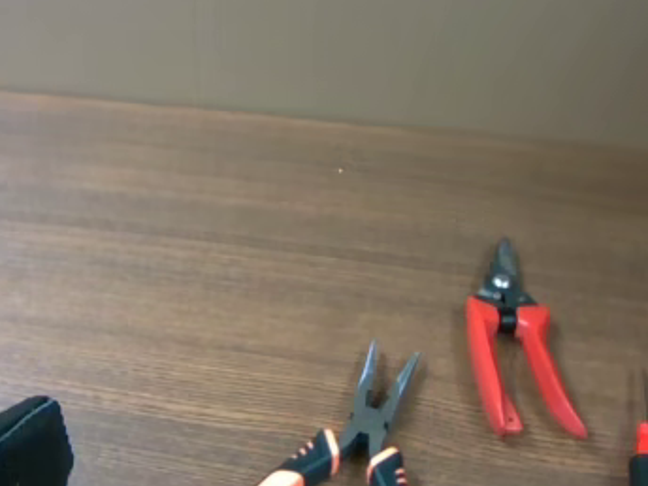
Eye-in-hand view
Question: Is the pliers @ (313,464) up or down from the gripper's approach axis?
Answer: down

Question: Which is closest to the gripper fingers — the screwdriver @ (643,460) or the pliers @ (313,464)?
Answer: pliers

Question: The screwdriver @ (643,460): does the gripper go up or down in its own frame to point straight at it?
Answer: down

